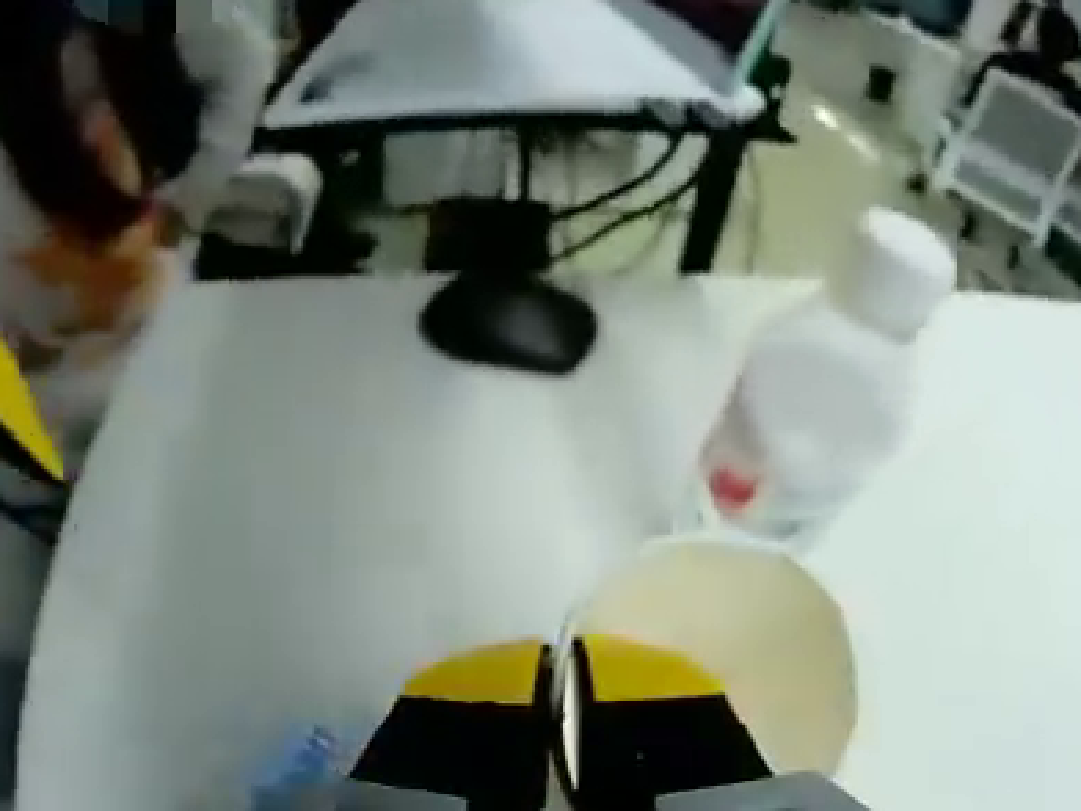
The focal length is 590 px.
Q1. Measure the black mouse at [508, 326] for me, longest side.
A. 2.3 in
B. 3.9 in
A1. B

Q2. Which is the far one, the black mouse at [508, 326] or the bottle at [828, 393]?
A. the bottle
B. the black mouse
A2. B

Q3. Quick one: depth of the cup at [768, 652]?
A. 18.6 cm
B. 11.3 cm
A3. B

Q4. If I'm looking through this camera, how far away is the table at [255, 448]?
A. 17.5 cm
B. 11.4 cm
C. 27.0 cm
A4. C

